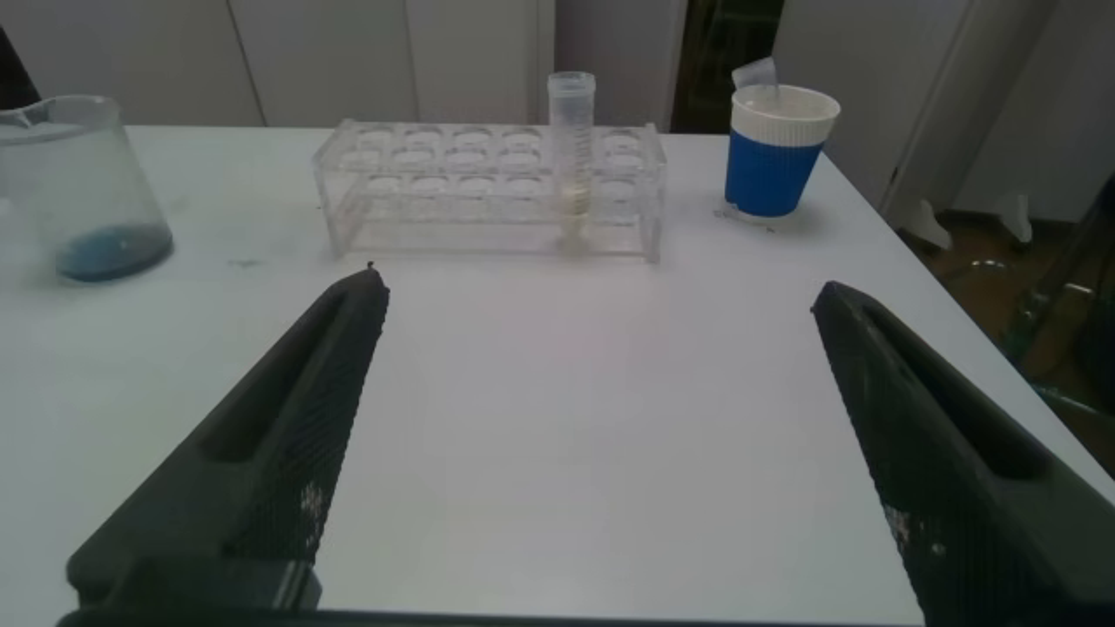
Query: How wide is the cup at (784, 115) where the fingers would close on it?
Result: roughly 0.063 m
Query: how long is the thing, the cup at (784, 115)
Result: roughly 0.101 m
